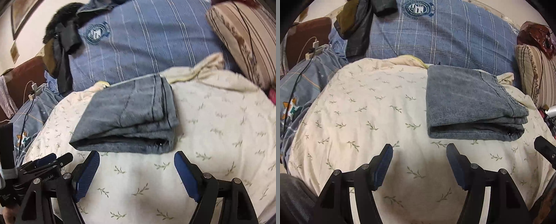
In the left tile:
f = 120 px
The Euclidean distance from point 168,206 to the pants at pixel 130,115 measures 14.1cm.
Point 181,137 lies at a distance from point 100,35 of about 56.6cm.
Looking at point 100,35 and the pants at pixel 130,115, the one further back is point 100,35.
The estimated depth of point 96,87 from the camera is 51.8cm.
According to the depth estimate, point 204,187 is 5.9cm from the camera.
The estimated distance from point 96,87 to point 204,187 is 54.6cm.
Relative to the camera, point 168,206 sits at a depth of 11.2cm.
